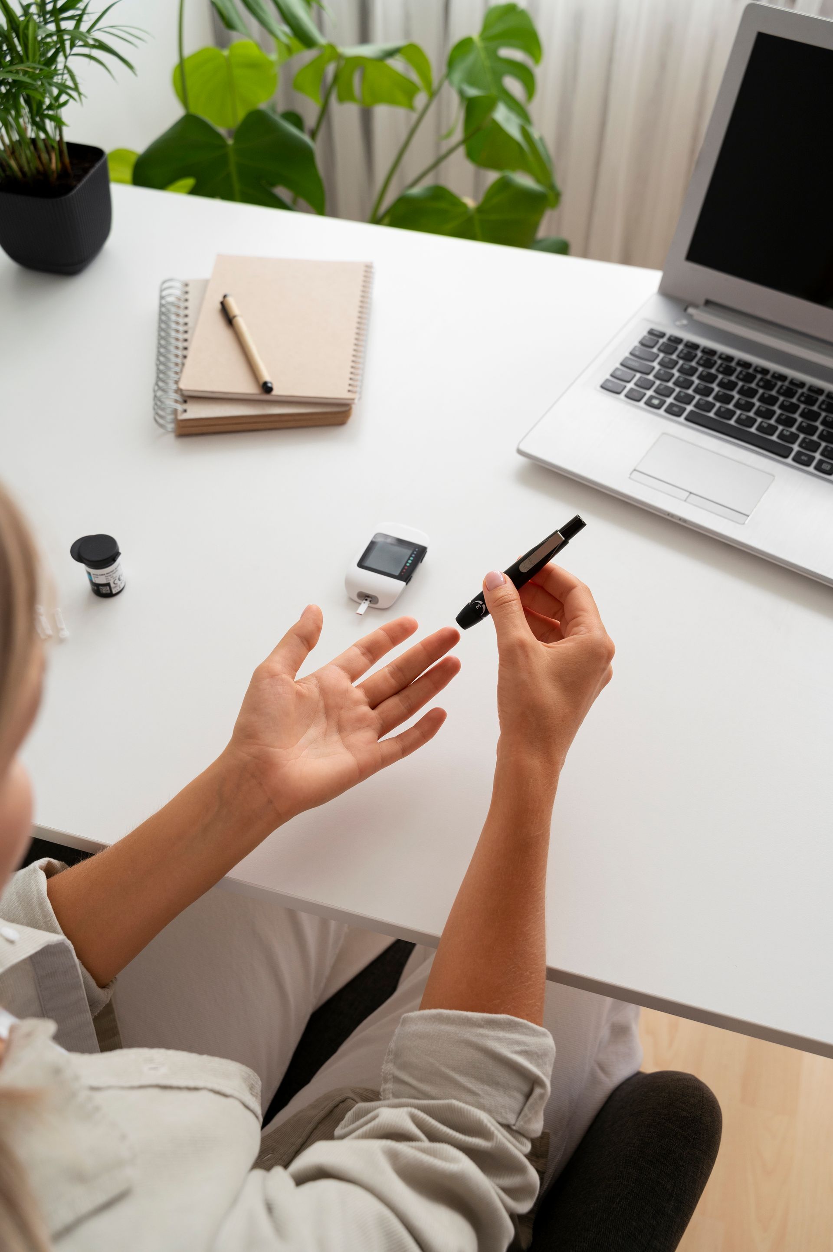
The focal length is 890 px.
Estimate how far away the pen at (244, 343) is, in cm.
100.8
